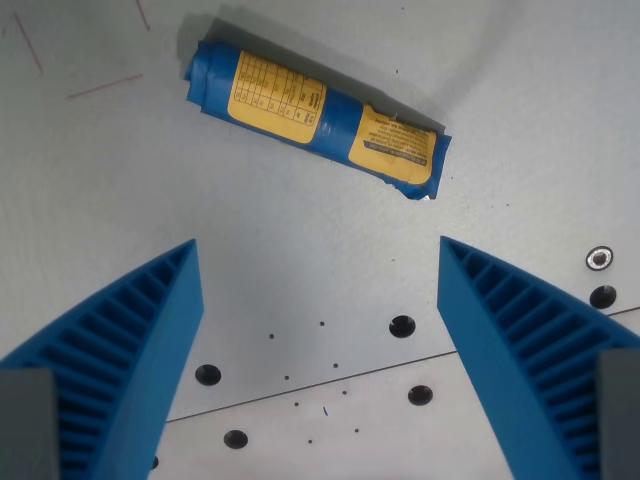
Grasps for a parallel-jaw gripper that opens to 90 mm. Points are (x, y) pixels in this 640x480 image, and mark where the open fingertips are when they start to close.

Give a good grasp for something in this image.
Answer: [[301, 164], [342, 65]]

